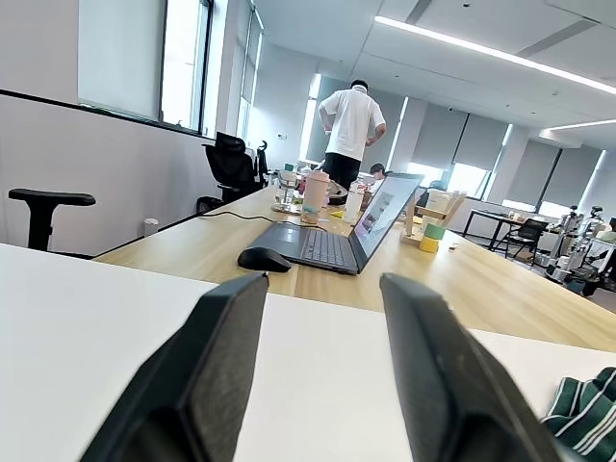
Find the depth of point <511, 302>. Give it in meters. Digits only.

0.602

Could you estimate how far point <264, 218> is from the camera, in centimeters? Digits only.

81.8

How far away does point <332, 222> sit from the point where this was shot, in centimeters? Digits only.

100.0

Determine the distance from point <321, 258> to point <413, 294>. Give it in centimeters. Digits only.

50.9

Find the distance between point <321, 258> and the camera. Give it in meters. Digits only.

0.585

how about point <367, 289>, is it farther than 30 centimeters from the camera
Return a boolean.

True

